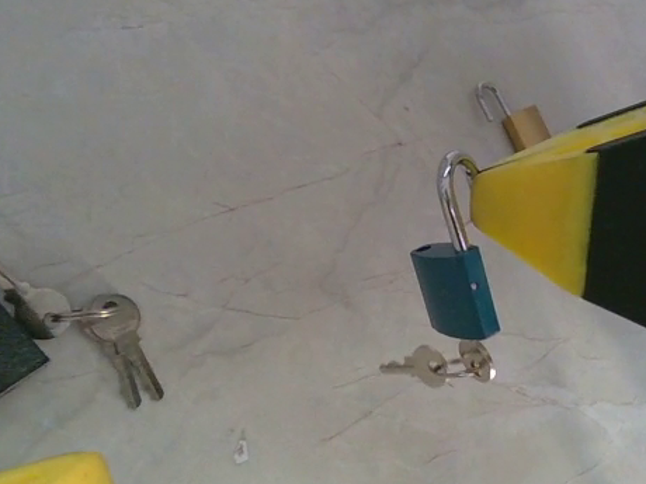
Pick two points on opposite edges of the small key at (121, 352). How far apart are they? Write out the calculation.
True size: about 3.9 cm
Edges: (105, 295), (138, 406)
Size in the image = sqrt((138 - 105)^2 + (406 - 295)^2) = 116 px
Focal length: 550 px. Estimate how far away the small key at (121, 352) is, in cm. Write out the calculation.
Distance from the camera = focal length * true size / size in the image = 550 * 3.9 / 116 = 18.5 cm
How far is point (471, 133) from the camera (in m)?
0.30
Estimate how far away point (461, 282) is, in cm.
14.2
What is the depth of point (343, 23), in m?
0.27
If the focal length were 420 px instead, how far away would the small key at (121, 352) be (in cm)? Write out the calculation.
Distance from the camera = focal length * true size / size in the image = 420 * 3.9 / 116 = 14.1 cm
